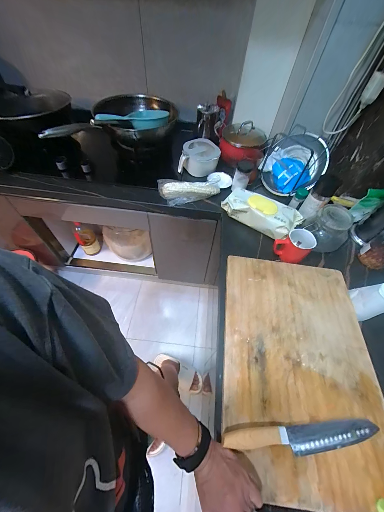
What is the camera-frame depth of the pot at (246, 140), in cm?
84.6
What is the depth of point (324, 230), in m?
0.587
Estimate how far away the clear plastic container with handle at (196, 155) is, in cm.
84.8
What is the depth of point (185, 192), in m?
0.721
